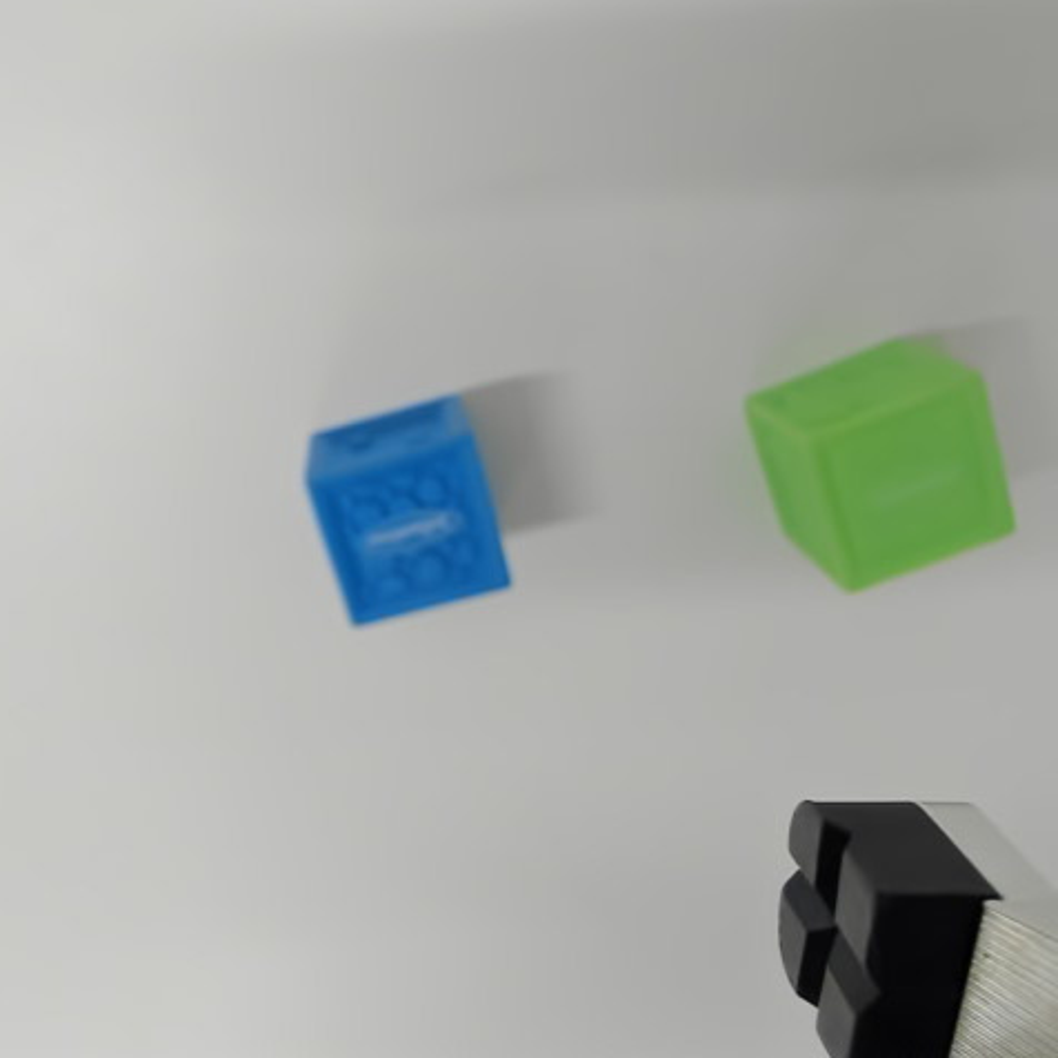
Question: Suppose the green cube seen at (879, 463) and the blue cube seen at (407, 516) switched positions. On which side of the green cube seen at (879, 463) would the blue cube seen at (407, 516) then be, left or right?
Answer: Right.

Question: Scanning the photo from the right edge inward, does the blue cube seen at (407, 516) show up later than the green cube seen at (879, 463)?
Answer: Yes.

